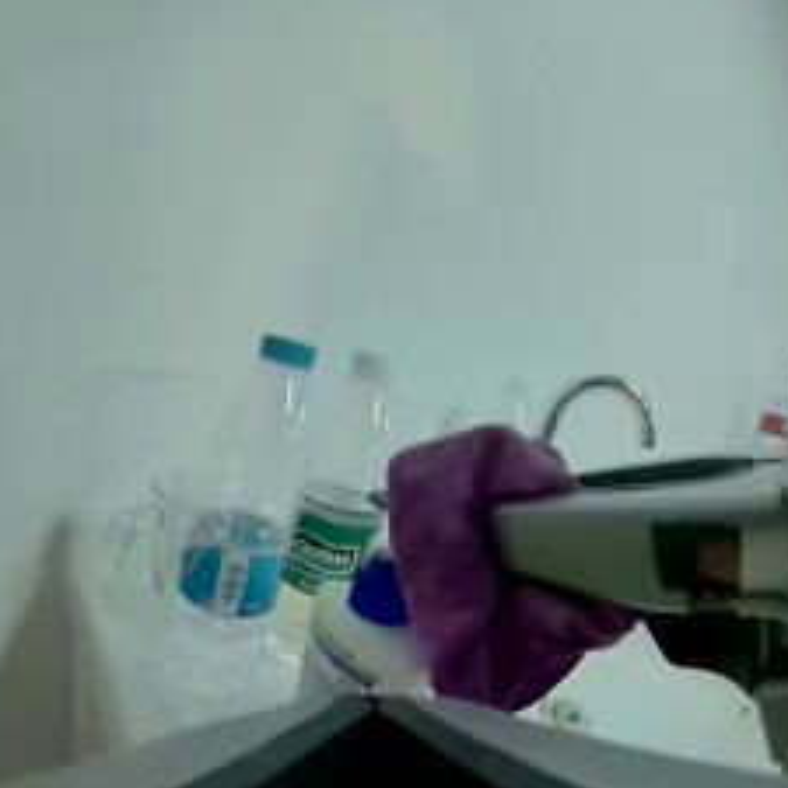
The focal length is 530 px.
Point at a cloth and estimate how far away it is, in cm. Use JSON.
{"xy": [478, 558], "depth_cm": 18.0}
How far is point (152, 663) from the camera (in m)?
0.294
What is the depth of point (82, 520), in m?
0.405
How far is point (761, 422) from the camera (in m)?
1.243
